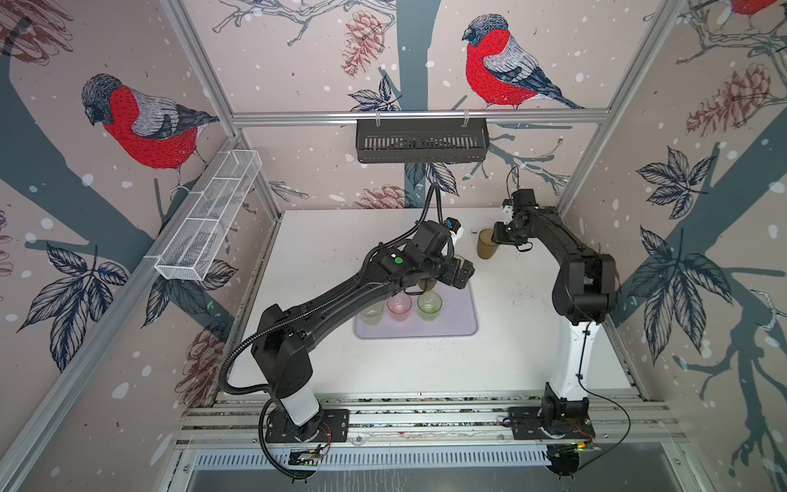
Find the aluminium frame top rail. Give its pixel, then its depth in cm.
(240, 118), 93.5 cm
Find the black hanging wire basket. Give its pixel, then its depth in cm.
(465, 140), 95.2 cm
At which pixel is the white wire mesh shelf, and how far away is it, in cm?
(192, 247), 72.4 cm
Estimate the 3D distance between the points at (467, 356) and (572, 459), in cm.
32.2
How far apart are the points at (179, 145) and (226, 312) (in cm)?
50.9
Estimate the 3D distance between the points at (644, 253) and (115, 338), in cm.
122.4
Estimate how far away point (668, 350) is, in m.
0.762
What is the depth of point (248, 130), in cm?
98.8
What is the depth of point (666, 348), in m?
0.767
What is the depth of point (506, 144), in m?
1.044
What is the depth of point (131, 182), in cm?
62.8
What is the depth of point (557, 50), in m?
0.839
